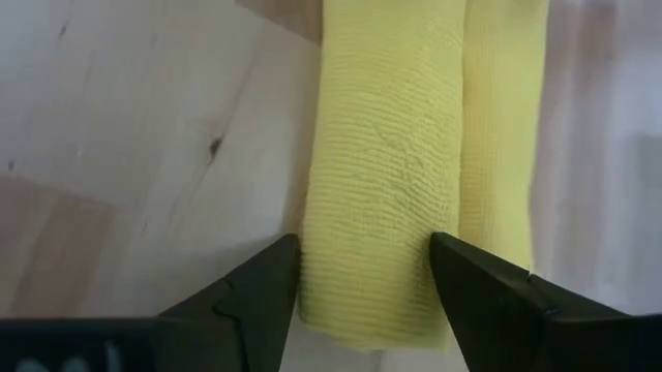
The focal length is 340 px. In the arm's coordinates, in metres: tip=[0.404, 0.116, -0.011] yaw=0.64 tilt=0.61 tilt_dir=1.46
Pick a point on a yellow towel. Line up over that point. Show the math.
Yellow towel: at (385, 169)
Going straight down, the gripper lands at: (362, 244)
Error right in the picture ~ 0.002 m
Error up in the picture ~ 0.024 m
Picture right, in the arm's axes = (cos(yaw), sin(yaw)) = (cos(0.64), sin(0.64)) = (0.802, 0.597)
Picture up, in the arm's axes = (-sin(yaw), cos(yaw)) = (-0.597, 0.802)
Move = error right * picture right + error up * picture up = 0.002 * (0.802, 0.597) + 0.024 * (-0.597, 0.802) = (-0.013, 0.020) m
New position = tip + move = (0.404, 0.116) + (-0.013, 0.020) = (0.391, 0.136) m
Distance to move = sqrt((-0.013)**2 + 0.020**2) = 0.024 m
Lined up before moving (within 0.02 m)? 0.024 >= 0.02, so no
